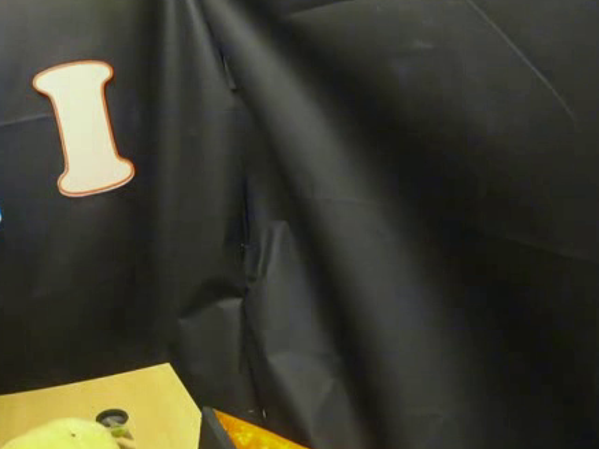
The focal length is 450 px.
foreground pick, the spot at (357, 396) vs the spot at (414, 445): The spot at (414, 445)
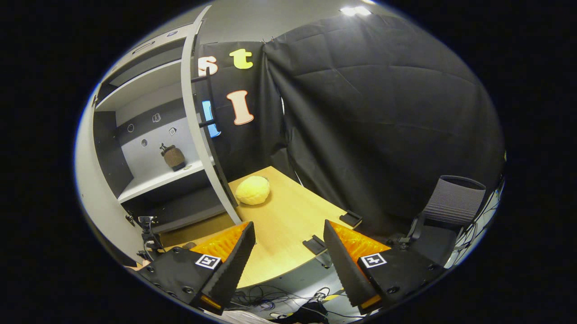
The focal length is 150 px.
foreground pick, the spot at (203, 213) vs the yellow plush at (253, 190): The spot at (203, 213)
